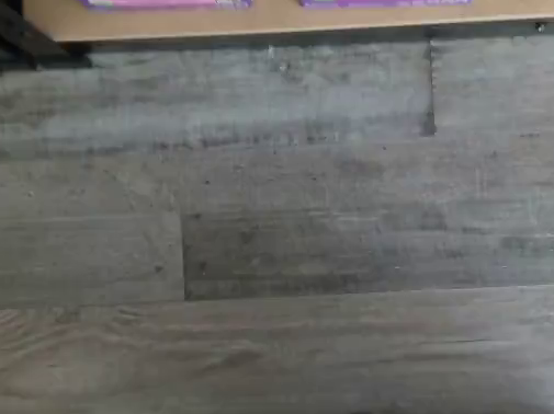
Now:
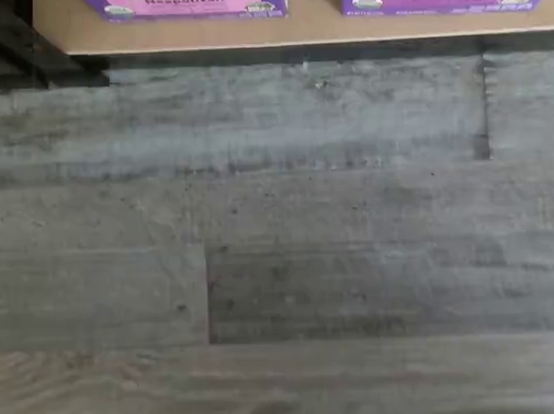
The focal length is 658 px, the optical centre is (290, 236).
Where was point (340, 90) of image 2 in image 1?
[302, 73]
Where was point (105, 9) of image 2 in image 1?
[89, 1]
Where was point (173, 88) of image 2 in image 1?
[151, 70]
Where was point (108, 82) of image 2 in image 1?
[91, 65]
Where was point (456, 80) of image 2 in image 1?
[406, 64]
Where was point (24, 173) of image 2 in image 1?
[15, 147]
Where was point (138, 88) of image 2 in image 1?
[119, 70]
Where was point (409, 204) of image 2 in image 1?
[363, 175]
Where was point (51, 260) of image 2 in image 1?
[40, 226]
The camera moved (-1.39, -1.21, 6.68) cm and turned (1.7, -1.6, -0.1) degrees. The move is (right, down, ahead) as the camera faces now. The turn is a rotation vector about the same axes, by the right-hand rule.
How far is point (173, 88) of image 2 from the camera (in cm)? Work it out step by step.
In image 1: (151, 70)
Lens distortion: small
With the camera's turn undone = (151, 70) rotated by (-1.7, 1.6, 0.1) degrees = (171, 91)
Disparity in y = 91 - 88 = 3 px, too small to triangulate
Depth by eye ≈ 57.7 cm
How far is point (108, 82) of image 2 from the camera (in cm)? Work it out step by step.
In image 1: (91, 65)
Lens distortion: small
With the camera's turn undone = (91, 65) rotated by (-1.7, 1.6, 0.1) degrees = (113, 87)
Disparity in x = 113 - 108 = 5 px, too small to triangulate
Depth by eye ≈ 58.1 cm
